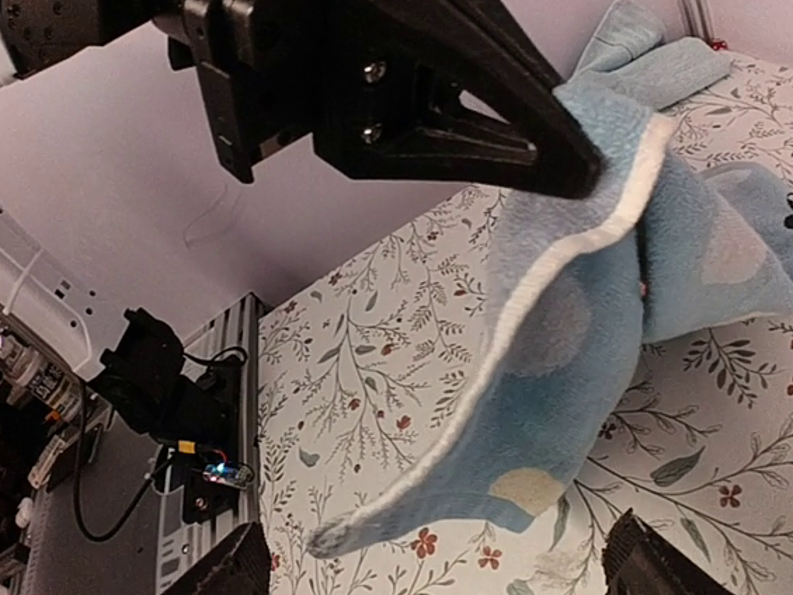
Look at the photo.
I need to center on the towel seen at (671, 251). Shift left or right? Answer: Right.
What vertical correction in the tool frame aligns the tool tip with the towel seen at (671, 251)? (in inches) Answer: 1.8 inches up.
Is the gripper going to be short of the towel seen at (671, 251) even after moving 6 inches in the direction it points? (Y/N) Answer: N.
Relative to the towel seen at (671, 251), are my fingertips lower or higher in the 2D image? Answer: Lower.
